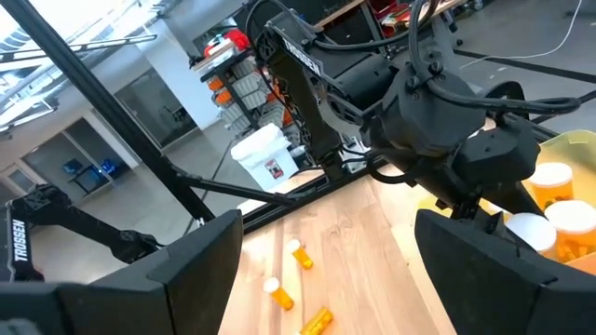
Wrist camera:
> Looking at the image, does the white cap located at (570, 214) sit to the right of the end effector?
Yes.
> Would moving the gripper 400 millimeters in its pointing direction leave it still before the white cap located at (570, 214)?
No.
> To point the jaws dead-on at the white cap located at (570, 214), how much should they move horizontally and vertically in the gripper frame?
Right 291 millimeters and down 108 millimeters.
